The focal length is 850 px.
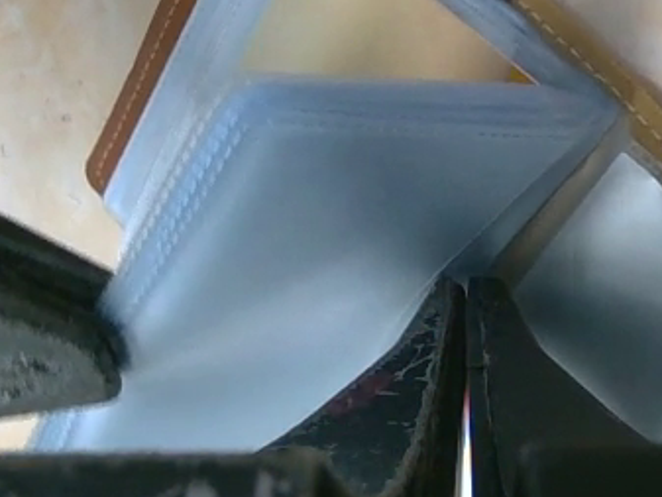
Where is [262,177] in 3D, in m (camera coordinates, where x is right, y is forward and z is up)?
(-0.008, 0.112, 0.009)

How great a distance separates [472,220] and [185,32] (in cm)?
8.1

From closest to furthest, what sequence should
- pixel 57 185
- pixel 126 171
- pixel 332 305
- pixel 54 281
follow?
pixel 54 281 < pixel 332 305 < pixel 126 171 < pixel 57 185

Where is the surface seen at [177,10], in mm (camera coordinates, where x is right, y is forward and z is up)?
(-31, 182, 50)

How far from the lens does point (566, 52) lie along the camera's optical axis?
0.426 ft

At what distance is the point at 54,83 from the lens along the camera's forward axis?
21.5cm

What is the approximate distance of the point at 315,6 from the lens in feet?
0.511

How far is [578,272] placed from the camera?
0.134 m

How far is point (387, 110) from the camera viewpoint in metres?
0.114

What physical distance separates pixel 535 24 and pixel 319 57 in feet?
0.143

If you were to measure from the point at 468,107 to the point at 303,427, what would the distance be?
0.055 m

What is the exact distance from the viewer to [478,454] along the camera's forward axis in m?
0.082

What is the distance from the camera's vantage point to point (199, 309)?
4.79 inches

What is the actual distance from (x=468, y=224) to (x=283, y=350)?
35 mm

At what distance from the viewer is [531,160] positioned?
12.7 centimetres

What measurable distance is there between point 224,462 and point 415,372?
67 millimetres

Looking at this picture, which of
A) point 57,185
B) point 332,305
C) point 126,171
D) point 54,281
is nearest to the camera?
point 54,281

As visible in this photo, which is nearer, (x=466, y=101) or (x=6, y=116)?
(x=466, y=101)

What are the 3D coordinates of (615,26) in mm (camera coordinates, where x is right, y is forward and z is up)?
(44, 125, 34)

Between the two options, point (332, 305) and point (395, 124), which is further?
point (332, 305)

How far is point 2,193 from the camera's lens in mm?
241

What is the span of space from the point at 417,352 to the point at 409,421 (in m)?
0.022

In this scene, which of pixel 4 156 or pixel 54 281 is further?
pixel 4 156
